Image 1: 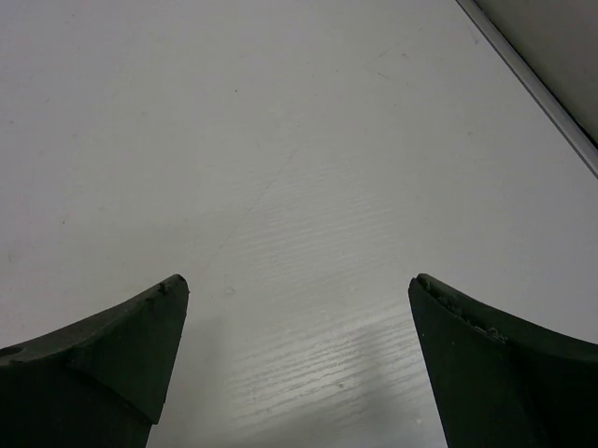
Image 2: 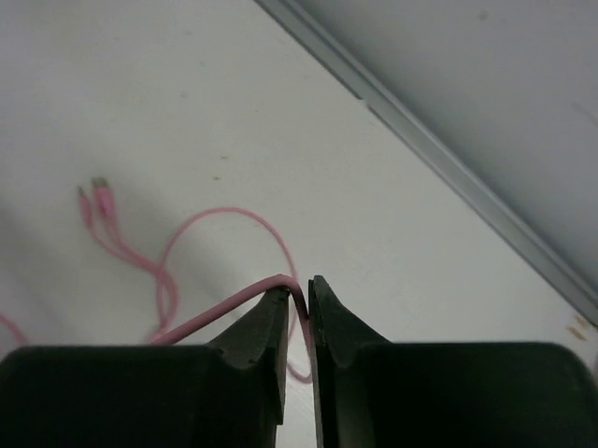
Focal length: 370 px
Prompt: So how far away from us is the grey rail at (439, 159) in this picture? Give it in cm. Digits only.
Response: 50.0

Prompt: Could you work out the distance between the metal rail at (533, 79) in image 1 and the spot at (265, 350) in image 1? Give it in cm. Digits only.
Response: 28.6

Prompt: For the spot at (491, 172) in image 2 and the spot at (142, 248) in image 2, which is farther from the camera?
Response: spot at (491, 172) in image 2

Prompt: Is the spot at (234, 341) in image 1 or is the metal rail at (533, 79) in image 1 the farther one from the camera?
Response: metal rail at (533, 79) in image 1

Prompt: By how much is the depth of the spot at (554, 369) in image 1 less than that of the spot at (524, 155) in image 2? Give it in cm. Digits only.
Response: 39.5

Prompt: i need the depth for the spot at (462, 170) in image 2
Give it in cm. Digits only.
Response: 50.9

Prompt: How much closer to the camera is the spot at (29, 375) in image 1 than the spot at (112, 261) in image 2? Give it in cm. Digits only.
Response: 31.4

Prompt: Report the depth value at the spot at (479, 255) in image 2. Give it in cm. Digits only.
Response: 47.8

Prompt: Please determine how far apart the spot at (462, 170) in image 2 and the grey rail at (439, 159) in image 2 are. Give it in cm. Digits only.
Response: 3.9

